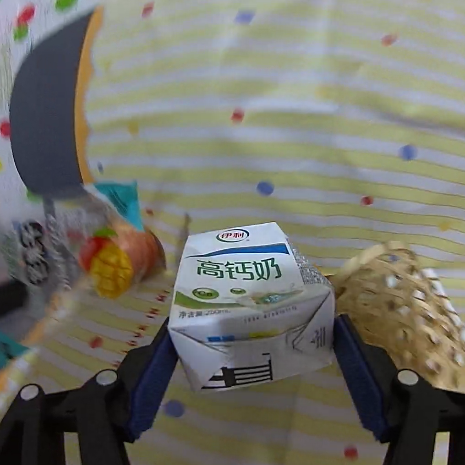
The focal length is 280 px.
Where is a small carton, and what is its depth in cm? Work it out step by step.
Location: (252, 313)
Edges: (169, 319), (332, 290)
Size in pixels = sqrt((332 - 169)^2 + (319 - 290)^2) = 166 px
True size: about 6.2 cm
Depth = focal length * true size / size in pixels = 280 * 6.2 / 166 = 10.5 cm
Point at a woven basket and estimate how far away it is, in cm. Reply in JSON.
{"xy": [399, 309], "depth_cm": 16.4}
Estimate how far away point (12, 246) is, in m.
0.124
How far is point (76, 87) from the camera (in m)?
0.245
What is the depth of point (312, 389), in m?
0.190
